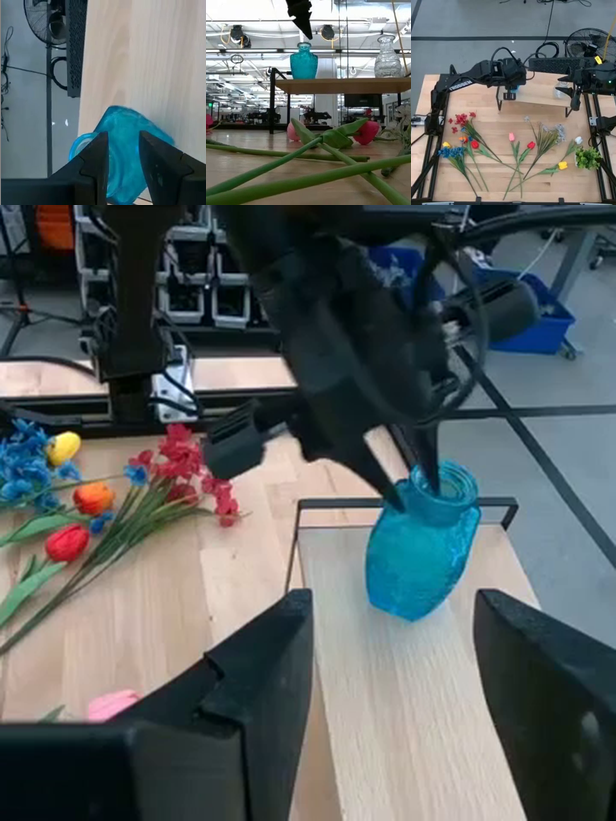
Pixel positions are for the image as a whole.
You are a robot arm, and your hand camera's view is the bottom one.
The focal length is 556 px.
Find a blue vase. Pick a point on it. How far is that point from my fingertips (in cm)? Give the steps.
Where the fingertips would meet: at (390, 610), depth ~ 10.9 cm
Blue vase: at (419, 555), depth ~ 37.4 cm
Forward = object depth - fingertip depth = 37.4 - 10.9 = 26.5 cm
Right of the fingertips ~ 4.5 cm
Down from the fingertips ~ 0.7 cm
Distance = sqrt(forward**2 + right**2 + down**2) = sqrt(26.5**2 + 4.5**2 + 0.7**2) = 26.9 cm
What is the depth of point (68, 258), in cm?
238.1
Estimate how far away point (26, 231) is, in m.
2.267
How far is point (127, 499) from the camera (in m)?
0.652
